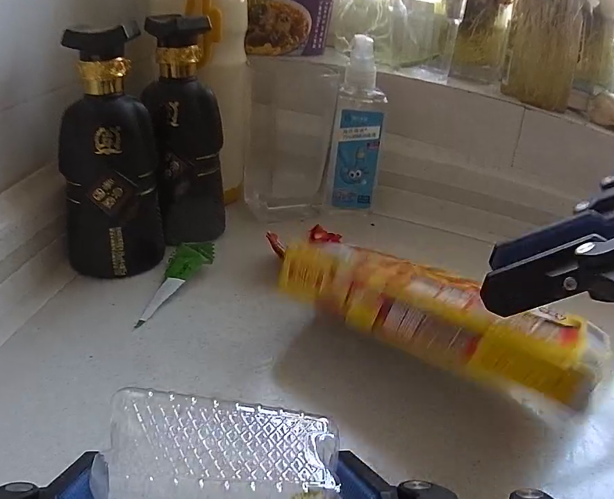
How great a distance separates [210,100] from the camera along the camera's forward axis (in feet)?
1.027

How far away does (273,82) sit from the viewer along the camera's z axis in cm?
40.8

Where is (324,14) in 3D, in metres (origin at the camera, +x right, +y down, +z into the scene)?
(0.022, -0.206, 0.419)

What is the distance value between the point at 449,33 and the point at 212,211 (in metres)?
0.266

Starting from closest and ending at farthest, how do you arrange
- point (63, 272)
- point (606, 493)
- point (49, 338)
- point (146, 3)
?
point (606, 493) < point (49, 338) < point (63, 272) < point (146, 3)

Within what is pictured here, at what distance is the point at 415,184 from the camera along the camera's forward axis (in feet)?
1.372

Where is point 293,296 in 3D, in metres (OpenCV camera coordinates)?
(-0.008, 0.028, 0.303)

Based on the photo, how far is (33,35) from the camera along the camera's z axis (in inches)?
10.09

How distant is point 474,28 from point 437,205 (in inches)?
6.49

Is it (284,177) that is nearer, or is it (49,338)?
(49,338)

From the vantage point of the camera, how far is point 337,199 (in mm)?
399

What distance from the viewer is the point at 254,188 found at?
0.390 m

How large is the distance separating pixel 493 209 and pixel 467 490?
266 millimetres

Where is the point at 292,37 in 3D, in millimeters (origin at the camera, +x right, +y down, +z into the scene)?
(-6, -180, 413)

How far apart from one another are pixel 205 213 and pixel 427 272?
0.157m

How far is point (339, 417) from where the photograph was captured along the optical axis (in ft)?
0.738

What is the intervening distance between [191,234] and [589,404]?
27.0 centimetres

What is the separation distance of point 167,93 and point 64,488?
0.257 meters

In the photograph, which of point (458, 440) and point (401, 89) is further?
point (401, 89)

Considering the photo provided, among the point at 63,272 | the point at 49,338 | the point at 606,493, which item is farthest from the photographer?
the point at 63,272

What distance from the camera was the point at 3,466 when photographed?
0.172 m

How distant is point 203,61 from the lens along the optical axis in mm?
322

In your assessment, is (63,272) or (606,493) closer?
(606,493)
